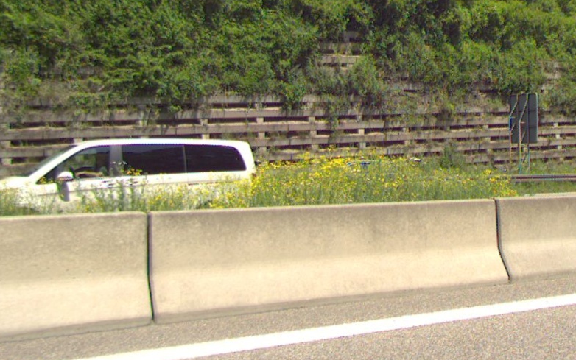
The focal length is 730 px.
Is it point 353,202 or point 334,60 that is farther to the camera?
point 334,60

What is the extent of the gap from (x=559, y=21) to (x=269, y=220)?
37.4 metres

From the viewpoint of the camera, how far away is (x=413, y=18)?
115ft

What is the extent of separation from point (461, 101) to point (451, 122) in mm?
1221

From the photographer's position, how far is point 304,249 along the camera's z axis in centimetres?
648

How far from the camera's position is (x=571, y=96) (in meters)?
37.8

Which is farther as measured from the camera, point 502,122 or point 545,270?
point 502,122

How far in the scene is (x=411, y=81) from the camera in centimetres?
3438

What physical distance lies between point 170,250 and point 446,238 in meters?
2.72

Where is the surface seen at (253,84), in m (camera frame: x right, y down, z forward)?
(-1.39, -3.90, 30.93)

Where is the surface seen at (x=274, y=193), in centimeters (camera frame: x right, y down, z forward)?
(-12, 13, 723)

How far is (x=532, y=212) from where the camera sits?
24.9 ft

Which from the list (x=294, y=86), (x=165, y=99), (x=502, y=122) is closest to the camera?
(x=165, y=99)

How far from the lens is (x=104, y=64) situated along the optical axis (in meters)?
28.6

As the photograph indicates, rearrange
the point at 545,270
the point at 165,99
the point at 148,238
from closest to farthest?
the point at 148,238
the point at 545,270
the point at 165,99

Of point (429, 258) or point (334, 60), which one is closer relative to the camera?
point (429, 258)

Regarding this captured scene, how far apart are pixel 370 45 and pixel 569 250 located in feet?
88.0

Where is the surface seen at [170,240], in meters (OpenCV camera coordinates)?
(-0.91, 0.46, 5.99)

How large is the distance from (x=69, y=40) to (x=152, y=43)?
3088 millimetres

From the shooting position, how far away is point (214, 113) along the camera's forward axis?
30384 millimetres

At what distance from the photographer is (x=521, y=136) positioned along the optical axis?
33.2m

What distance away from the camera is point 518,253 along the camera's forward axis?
724 centimetres

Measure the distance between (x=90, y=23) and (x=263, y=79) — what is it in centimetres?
713
